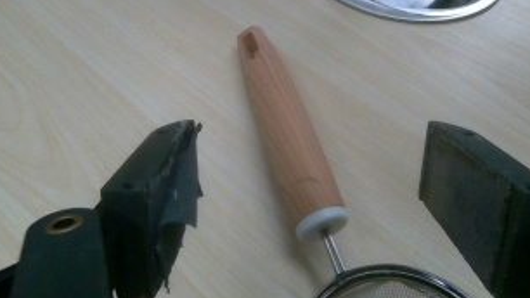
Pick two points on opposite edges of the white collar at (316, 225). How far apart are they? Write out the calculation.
Real size ≈ 2.1 cm
Opposite edges: (295, 233), (347, 214)
Size in pixels = √((347 − 295)² + (233 − 214)²) = 55 px
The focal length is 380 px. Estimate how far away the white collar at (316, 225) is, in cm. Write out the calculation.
Distance from the camera = focal length × real size / size in pixels = 380 × 2.1 / 55 = 14.5 cm
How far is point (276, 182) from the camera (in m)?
0.166
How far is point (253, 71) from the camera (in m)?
0.193
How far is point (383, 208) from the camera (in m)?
0.162
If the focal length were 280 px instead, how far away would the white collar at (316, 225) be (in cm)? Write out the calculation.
Distance from the camera = focal length × real size / size in pixels = 280 × 2.1 / 55 = 10.7 cm
